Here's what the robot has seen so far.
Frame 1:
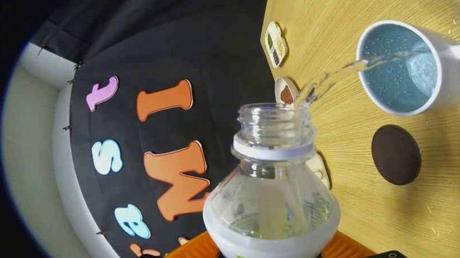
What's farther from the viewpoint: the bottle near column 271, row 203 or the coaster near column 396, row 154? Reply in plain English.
Looking at the bottle near column 271, row 203 and the coaster near column 396, row 154, the one further back is the coaster.
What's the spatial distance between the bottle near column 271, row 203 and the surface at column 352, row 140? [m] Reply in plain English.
Going straight from the bottle near column 271, row 203 to the surface at column 352, row 140 covers 0.315 m.
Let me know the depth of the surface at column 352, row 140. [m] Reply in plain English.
In this image, the depth of the surface at column 352, row 140 is roughly 0.298 m.
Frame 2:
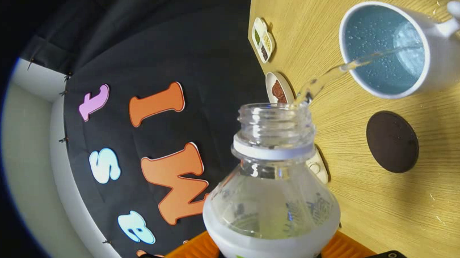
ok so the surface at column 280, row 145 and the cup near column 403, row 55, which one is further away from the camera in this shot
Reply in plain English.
Comparing the surface at column 280, row 145 with the cup near column 403, row 55, the object at greater depth is the cup near column 403, row 55.
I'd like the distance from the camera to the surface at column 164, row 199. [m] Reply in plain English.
From the lens, the surface at column 164, row 199 is about 0.744 m away.
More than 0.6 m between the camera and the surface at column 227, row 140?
yes
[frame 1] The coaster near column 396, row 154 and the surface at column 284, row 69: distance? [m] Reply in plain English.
distance from the coaster near column 396, row 154 to the surface at column 284, row 69 is roughly 0.447 m
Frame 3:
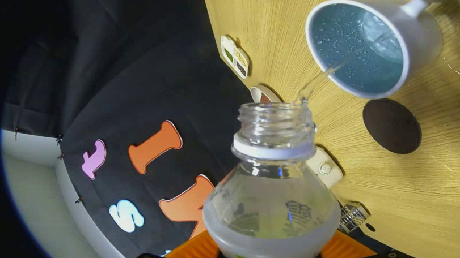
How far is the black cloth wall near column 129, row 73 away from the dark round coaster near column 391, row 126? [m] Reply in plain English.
The direct distance between the black cloth wall near column 129, row 73 and the dark round coaster near column 391, row 126 works out to 1.208 m.
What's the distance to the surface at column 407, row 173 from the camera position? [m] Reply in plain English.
The surface at column 407, row 173 has a depth from the camera of 0.197 m.
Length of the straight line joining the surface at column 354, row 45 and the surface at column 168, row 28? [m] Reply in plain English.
A straight line from the surface at column 354, row 45 to the surface at column 168, row 28 would be 1.052 m long.
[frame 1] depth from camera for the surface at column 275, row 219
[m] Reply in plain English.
The surface at column 275, row 219 lies at roughly 0.065 m from the camera.
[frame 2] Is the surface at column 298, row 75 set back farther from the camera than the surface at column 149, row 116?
no
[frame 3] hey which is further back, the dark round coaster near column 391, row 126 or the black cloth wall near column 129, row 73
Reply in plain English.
Of the dark round coaster near column 391, row 126 and the black cloth wall near column 129, row 73, the one farther from the camera is the black cloth wall.
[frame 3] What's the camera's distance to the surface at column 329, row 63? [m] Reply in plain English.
In camera coordinates, the surface at column 329, row 63 has a depth of 0.135 m.
